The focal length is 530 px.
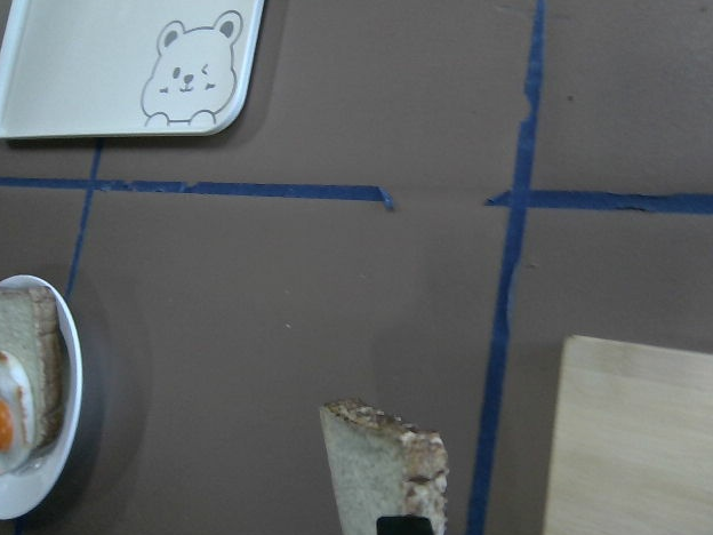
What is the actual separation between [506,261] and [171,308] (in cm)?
26.2

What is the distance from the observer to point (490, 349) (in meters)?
0.292

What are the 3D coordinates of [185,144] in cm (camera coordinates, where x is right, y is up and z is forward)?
(-14.3, 10.3, 44.2)

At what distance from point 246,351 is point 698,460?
0.271m

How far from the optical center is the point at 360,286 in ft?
1.114

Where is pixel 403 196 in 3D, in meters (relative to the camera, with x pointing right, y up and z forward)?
(0.030, 0.045, 0.335)

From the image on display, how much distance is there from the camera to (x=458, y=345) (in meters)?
0.301

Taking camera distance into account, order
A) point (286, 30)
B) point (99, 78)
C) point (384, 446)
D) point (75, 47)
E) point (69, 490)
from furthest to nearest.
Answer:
1. point (75, 47)
2. point (99, 78)
3. point (69, 490)
4. point (286, 30)
5. point (384, 446)

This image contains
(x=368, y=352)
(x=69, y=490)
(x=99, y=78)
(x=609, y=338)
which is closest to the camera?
(x=609, y=338)

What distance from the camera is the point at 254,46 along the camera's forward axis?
42.0 cm

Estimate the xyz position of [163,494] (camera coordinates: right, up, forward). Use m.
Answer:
(-0.141, -0.167, 0.389)

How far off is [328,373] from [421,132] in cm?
16.5

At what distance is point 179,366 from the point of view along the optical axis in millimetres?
403

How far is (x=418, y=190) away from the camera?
1.084ft

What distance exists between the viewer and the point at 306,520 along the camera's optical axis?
329 millimetres

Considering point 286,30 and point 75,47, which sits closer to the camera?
point 286,30

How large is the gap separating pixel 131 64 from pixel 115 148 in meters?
0.082

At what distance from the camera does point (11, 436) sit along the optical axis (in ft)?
1.434

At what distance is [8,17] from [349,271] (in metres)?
0.568

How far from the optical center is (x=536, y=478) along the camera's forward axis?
269 millimetres

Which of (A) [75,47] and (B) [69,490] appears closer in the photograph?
(B) [69,490]

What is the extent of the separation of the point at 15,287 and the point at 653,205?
1.639ft

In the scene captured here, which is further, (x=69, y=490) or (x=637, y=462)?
(x=69, y=490)
